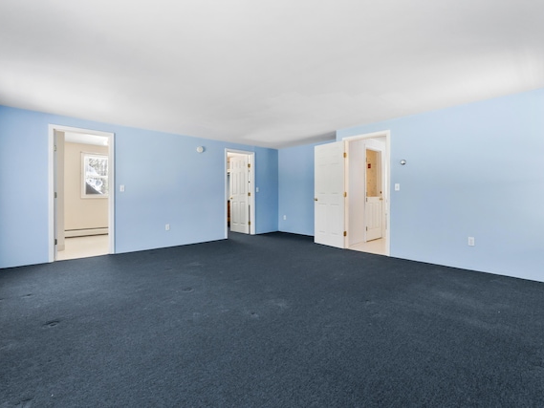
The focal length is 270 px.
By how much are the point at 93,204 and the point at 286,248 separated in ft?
17.4

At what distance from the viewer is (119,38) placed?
7.00 feet

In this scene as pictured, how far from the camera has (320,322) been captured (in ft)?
7.41

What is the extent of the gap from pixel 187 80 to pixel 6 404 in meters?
2.92

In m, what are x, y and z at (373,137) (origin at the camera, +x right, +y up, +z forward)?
(1.82, 1.21, 4.90)

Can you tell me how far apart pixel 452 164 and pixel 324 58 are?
107 inches

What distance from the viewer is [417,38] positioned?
222 centimetres

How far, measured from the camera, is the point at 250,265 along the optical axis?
159 inches

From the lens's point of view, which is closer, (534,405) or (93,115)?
(534,405)

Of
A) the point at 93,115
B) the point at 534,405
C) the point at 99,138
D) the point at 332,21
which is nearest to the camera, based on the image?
the point at 534,405

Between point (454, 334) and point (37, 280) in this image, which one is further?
point (37, 280)

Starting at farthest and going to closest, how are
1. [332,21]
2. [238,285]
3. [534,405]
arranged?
[238,285], [332,21], [534,405]

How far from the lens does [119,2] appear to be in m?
1.74

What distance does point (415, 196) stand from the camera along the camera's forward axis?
4372mm

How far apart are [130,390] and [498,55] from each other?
12.7 ft

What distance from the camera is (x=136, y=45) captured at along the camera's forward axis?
2.24 meters

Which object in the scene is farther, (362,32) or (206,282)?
(206,282)

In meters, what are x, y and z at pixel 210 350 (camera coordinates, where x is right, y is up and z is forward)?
(-0.43, -1.01, 1.84)

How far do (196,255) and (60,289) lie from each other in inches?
78.6

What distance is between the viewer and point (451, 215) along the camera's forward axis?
401 centimetres

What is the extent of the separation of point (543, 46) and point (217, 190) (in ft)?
17.5

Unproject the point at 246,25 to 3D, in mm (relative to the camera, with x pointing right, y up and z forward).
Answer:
(-197, 1346, 2013)

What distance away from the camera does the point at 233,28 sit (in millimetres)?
2043
